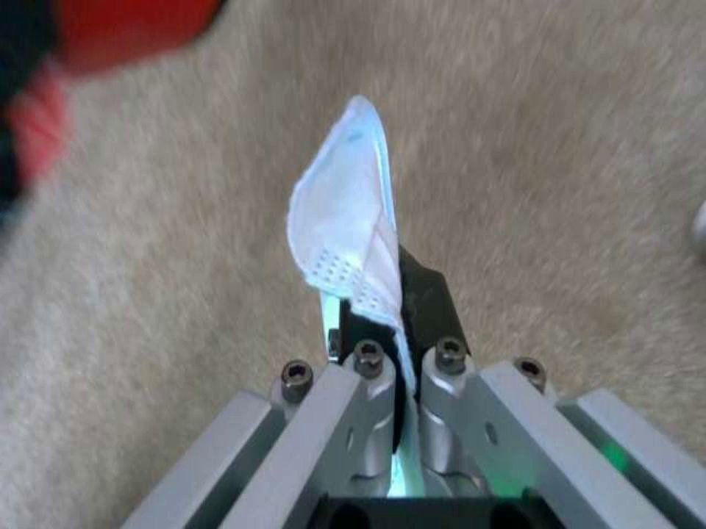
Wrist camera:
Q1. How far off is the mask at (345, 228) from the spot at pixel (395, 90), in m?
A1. 0.217 m

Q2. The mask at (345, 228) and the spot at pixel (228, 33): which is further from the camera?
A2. The spot at pixel (228, 33)

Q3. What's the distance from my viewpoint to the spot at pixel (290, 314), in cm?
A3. 33.0 cm

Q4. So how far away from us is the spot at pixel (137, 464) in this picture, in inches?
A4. 15.4 in

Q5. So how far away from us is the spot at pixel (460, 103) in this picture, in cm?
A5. 28.5 cm

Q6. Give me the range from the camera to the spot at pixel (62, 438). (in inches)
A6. 17.1 in

